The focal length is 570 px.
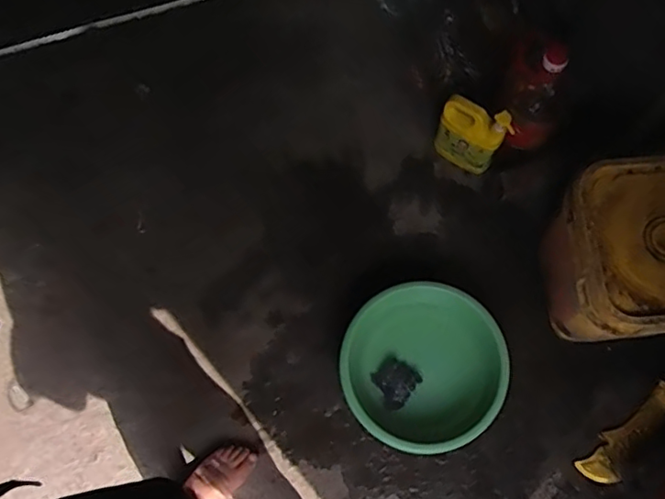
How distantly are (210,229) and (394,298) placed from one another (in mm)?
491

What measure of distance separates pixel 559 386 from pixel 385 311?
1.420ft

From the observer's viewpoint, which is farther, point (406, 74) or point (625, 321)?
point (406, 74)

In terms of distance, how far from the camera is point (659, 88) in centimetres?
117.3

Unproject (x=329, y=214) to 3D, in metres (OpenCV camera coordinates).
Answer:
(-0.006, -0.085, 1.373)

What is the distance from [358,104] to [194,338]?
760 mm

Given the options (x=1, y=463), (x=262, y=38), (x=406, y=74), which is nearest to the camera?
(x=1, y=463)

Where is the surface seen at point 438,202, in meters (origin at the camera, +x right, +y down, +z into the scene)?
(0.269, -0.119, 1.427)

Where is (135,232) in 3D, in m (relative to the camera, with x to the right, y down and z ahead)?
(-0.484, -0.042, 1.440)

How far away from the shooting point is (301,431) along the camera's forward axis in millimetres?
1293

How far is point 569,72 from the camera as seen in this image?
1257 mm

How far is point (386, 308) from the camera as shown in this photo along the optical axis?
1288 millimetres

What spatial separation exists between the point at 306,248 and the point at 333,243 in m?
0.066

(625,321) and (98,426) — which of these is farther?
(98,426)

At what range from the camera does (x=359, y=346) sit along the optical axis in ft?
4.268

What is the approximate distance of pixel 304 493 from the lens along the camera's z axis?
1.255 m

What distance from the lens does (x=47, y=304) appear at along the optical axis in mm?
1422

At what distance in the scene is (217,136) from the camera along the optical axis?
74.56 inches

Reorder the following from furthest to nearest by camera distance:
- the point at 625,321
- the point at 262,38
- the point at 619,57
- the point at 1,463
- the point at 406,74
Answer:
the point at 262,38 → the point at 406,74 → the point at 1,463 → the point at 619,57 → the point at 625,321

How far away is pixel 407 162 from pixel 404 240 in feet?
0.719

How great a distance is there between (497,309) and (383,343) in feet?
1.004

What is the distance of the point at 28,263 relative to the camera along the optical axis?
1442mm

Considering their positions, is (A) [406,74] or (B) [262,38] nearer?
(A) [406,74]
